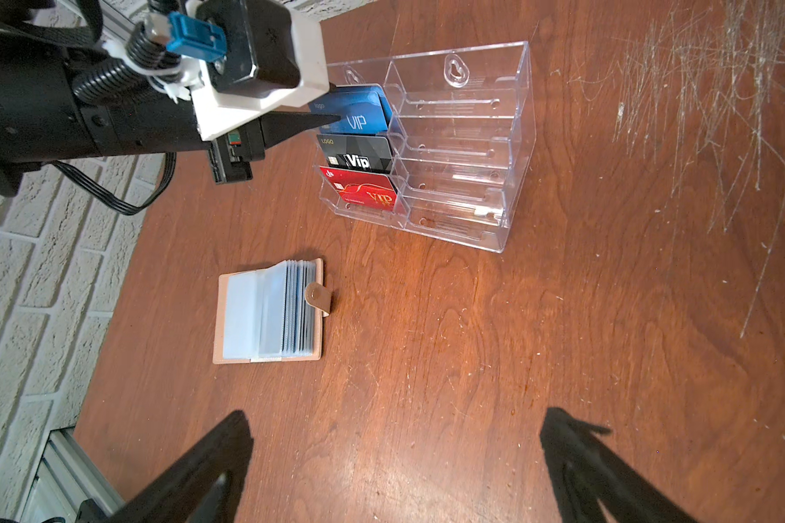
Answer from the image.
- Which way, and how far, should the hand shift sideways to be centered on the beige card holder at (x=271, y=312) (centimetres)? Count right as positive.
= -14.2
- Robot self-check: advance 10 centimeters in gripper direction; still short of the beige card holder at (x=271, y=312)? Write 1 for yes and 0 for no.
= 1
